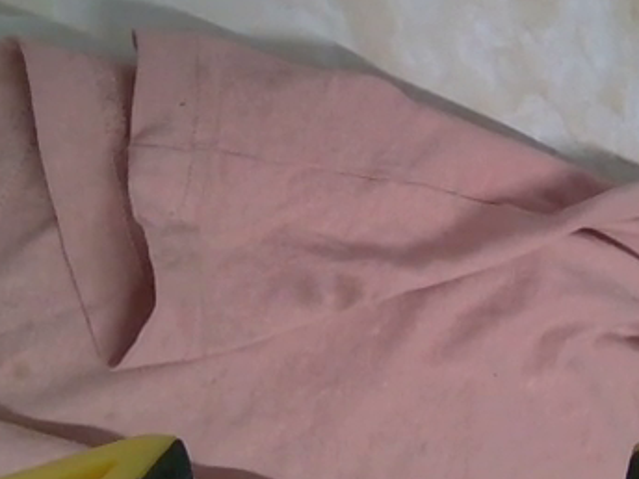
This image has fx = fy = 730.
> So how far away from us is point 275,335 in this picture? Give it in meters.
Measured from the camera, point 275,335 is 0.250 m away.
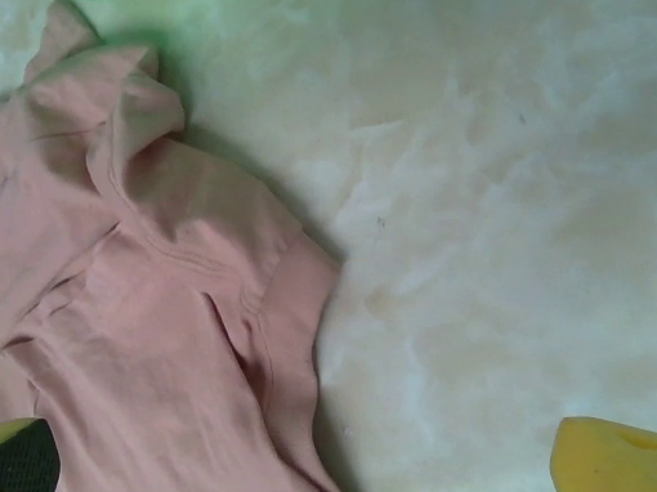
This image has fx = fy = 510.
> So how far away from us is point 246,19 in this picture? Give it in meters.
Measured from the camera, point 246,19 is 0.223 m away.
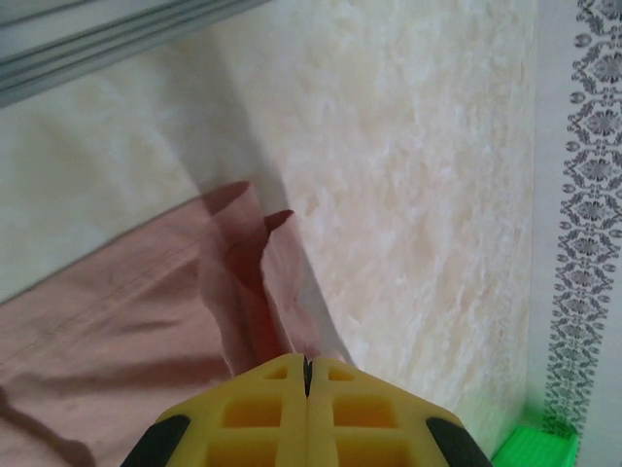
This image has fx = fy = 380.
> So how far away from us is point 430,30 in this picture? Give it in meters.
Measured from the camera, point 430,30 is 0.279 m away.
